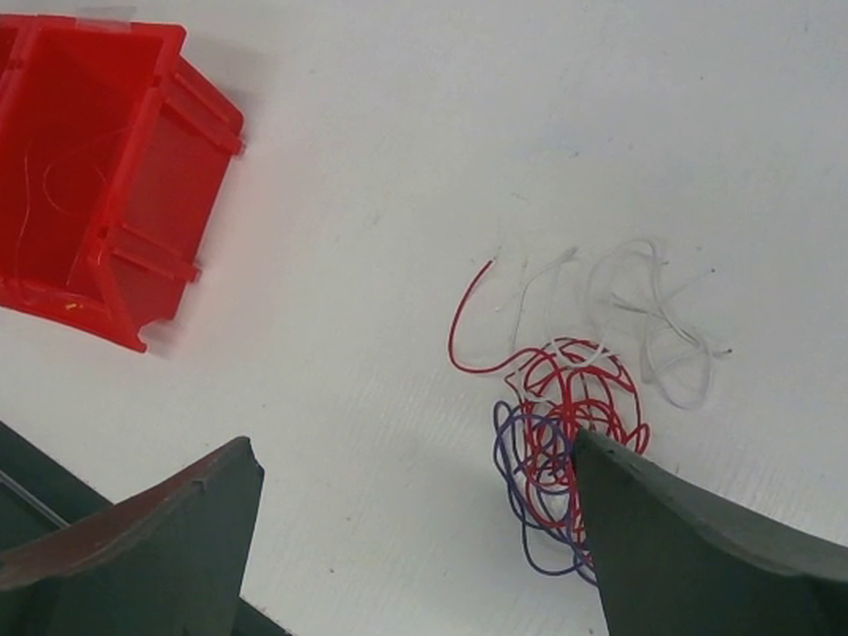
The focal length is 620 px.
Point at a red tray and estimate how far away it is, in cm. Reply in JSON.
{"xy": [87, 174], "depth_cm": 42.2}
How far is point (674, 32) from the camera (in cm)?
32.5
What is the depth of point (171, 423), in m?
0.384
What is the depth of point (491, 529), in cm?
30.9
